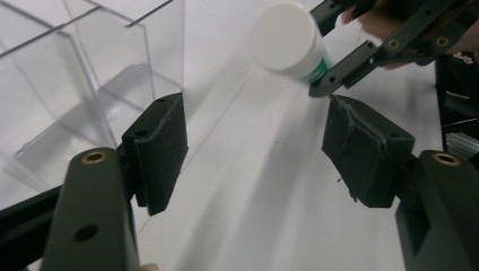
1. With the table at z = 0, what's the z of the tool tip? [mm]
78 mm
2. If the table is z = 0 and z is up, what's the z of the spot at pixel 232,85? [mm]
0 mm
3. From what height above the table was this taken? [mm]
160 mm
